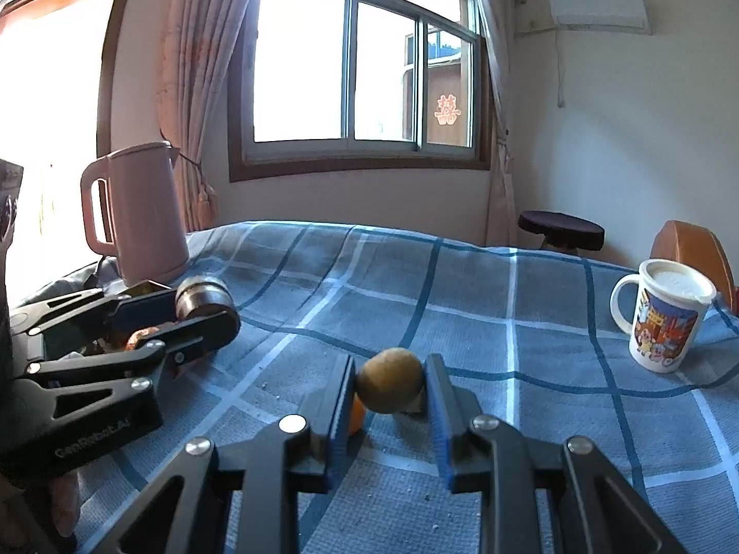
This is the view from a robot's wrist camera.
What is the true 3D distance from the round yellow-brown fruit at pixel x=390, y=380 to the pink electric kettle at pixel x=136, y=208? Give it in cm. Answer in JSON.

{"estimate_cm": 49.4}

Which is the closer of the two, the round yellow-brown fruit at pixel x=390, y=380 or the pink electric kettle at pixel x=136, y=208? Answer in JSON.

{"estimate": "round yellow-brown fruit"}

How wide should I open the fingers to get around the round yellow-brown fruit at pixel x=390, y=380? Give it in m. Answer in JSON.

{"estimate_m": 0.027}

